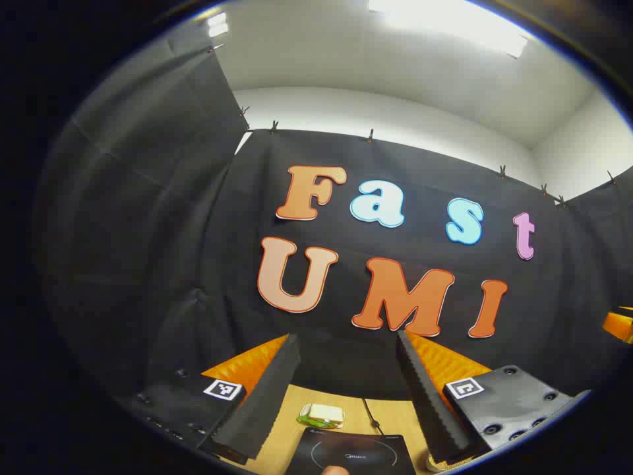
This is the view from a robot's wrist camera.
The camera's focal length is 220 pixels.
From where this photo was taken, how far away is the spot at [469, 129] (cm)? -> 192.8 cm.
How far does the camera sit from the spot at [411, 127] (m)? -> 2.051 m.
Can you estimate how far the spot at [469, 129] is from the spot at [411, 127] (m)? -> 0.920 m.
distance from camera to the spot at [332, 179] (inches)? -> 36.2 in.
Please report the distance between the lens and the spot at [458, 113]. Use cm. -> 199.0 cm.
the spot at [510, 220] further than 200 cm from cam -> No.
